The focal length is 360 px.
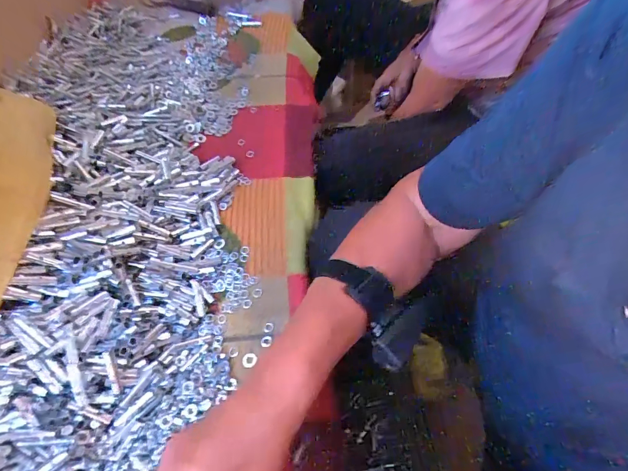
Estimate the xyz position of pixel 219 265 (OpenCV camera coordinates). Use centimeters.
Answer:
(-13.1, 4.2, 49.8)

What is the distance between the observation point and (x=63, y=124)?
0.555 meters

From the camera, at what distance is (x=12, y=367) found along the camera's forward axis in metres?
0.363

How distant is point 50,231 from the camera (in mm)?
422

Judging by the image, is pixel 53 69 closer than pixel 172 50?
Yes

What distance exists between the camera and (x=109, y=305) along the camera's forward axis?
1.358 feet

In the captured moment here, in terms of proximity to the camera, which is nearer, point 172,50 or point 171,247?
point 171,247

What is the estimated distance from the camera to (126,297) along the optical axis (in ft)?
1.376

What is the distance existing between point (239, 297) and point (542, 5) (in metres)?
0.555

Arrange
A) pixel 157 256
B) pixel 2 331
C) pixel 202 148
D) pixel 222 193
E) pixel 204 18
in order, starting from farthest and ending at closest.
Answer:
1. pixel 204 18
2. pixel 202 148
3. pixel 222 193
4. pixel 157 256
5. pixel 2 331

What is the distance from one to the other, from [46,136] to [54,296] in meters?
0.250

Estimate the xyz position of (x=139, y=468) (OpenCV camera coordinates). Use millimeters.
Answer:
(-177, 235, 362)

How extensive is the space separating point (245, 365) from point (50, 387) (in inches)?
7.77

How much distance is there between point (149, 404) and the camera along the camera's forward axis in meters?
0.382

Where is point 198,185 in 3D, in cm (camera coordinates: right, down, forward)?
(-17.8, -7.6, 55.1)

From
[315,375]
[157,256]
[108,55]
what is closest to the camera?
[315,375]

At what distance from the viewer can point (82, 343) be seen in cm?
38.9

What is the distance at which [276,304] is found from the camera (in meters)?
0.467

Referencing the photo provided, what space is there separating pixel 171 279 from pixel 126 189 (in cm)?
15.9

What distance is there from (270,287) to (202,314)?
9.3 centimetres

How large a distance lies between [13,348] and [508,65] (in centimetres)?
73.6

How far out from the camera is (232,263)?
1.647 ft

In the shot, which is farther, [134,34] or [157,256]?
[134,34]
